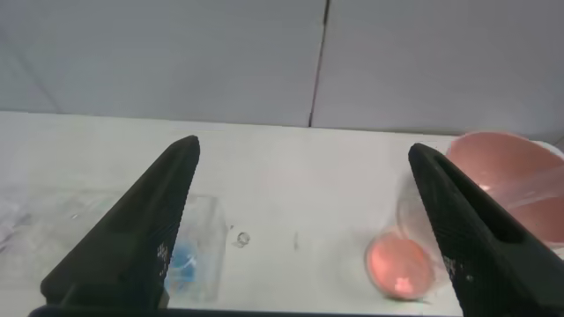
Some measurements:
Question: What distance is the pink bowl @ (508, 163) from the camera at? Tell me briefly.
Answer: Approximately 36.2 centimeters.

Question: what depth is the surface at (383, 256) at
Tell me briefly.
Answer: It's about 32.3 centimeters away.

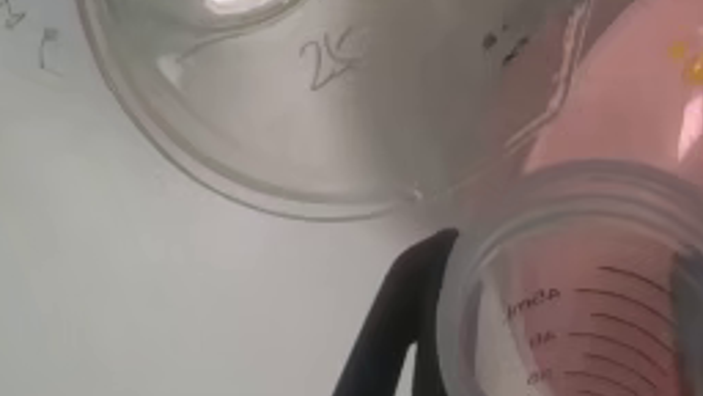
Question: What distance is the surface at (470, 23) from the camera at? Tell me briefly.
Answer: Approximately 26.2 centimeters.

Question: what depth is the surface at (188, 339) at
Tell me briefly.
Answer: It's about 27.0 centimeters away.

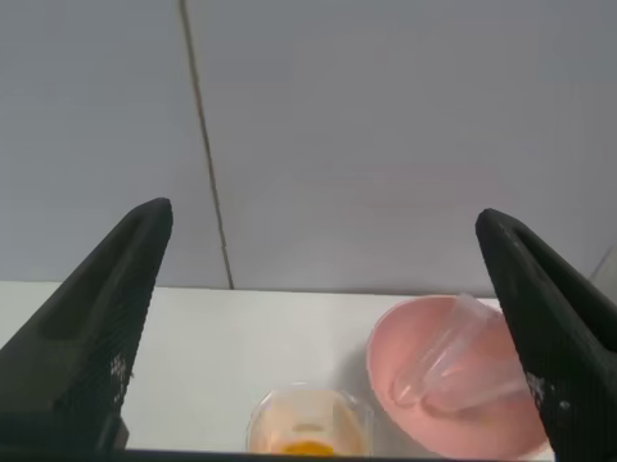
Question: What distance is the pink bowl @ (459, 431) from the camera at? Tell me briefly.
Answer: Approximately 36.5 centimeters.

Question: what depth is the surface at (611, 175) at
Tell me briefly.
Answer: It's about 38.3 centimeters away.

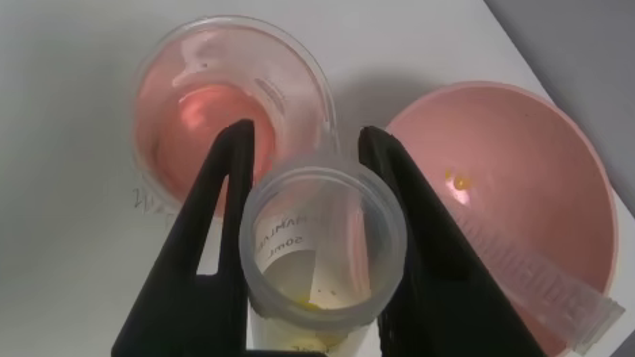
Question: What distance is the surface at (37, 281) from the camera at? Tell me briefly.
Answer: Approximately 23.2 centimeters.

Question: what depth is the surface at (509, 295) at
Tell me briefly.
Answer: It's about 25.8 centimeters away.

